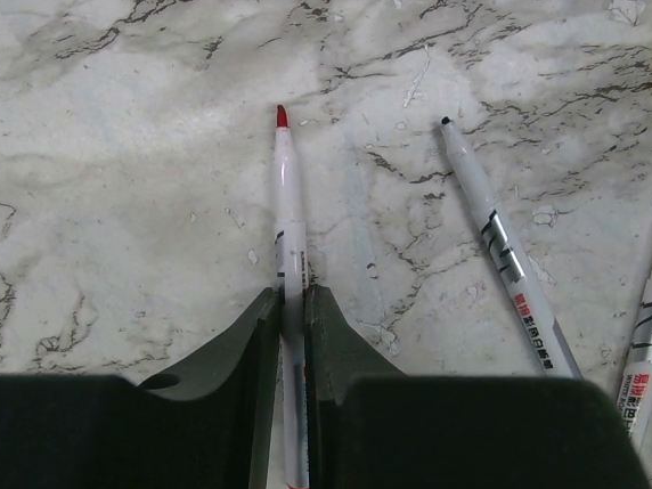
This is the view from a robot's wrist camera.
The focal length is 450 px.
Give me the range from the camera to pixel (479, 342). Answer: 16 centimetres.
Can you measure pixel (643, 119) to pixel (130, 481)? Answer: 17 centimetres.
1.6 centimetres — is pixel (130, 481) closer than that to the camera? (Y/N) Answer: N.
Give me the range from the camera to pixel (464, 92). Answer: 14 centimetres.
How far is pixel (223, 349) from me, looking through this camera? Answer: 9 centimetres.
Which is closer to the camera if you compare pixel (97, 143) and pixel (211, 366)? Answer: Pixel (211, 366).
